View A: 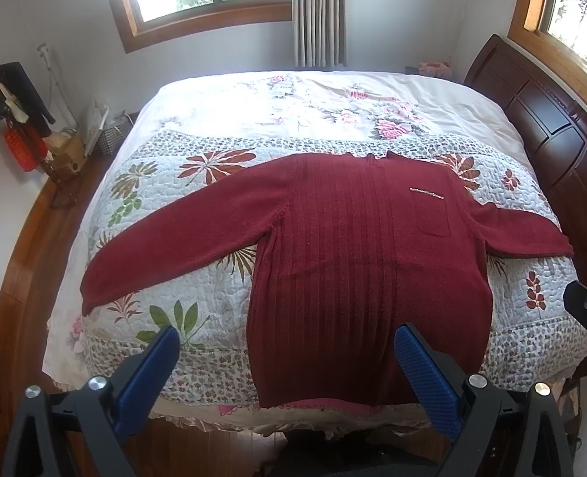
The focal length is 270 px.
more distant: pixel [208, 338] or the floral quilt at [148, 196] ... The floral quilt at [148, 196]
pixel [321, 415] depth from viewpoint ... 21 inches
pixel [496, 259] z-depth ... 20 inches
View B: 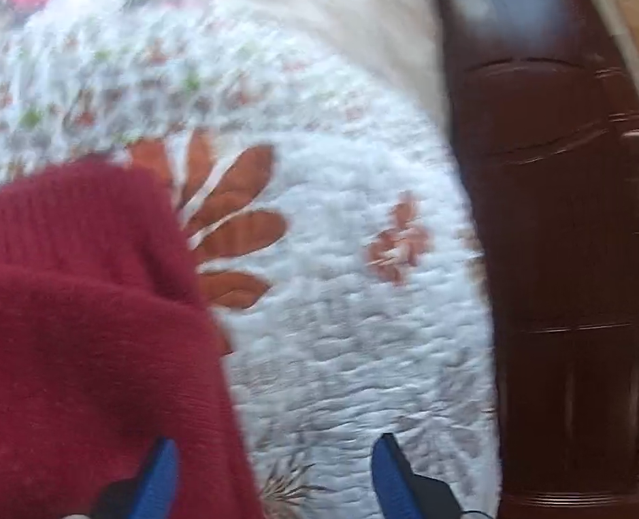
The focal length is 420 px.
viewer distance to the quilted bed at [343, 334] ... 13 inches
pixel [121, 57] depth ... 9 inches
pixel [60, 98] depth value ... 8 inches
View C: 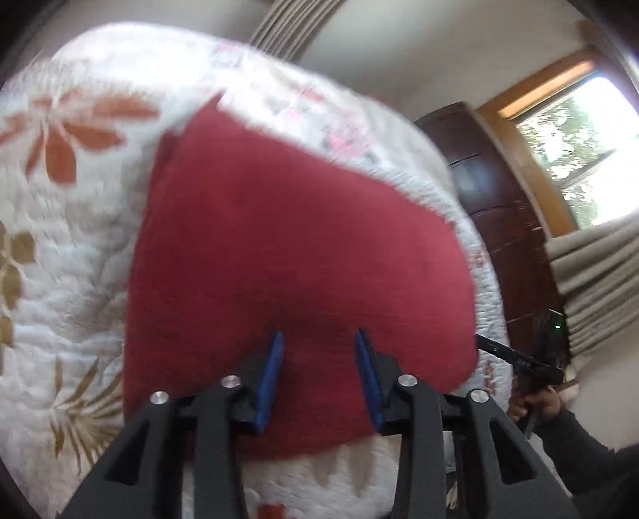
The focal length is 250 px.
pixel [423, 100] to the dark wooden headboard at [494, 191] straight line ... 42 inches
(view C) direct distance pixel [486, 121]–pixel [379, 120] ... 32 inches
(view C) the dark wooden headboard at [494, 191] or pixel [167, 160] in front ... Pixel [167, 160]
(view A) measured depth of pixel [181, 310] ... 17 inches
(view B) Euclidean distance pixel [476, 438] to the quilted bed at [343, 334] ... 10 inches
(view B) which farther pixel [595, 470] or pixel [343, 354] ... Pixel [595, 470]
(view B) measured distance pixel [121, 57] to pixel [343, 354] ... 11 inches
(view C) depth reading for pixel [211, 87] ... 20 inches
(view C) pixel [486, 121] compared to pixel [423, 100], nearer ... Pixel [486, 121]
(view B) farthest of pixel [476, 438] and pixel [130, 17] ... Pixel [476, 438]
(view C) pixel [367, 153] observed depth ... 31 inches
